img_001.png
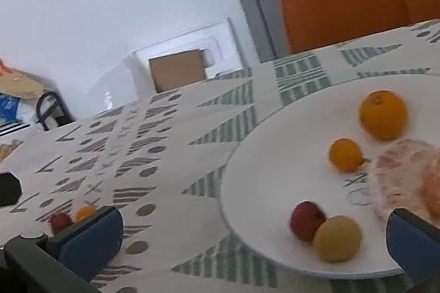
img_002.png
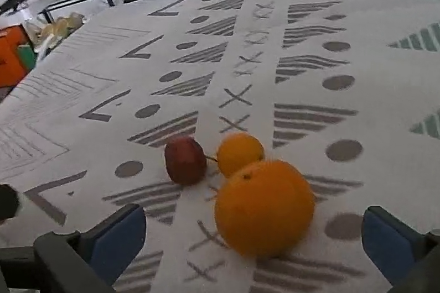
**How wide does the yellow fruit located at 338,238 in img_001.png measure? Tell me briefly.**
Probably around 0.028 meters.

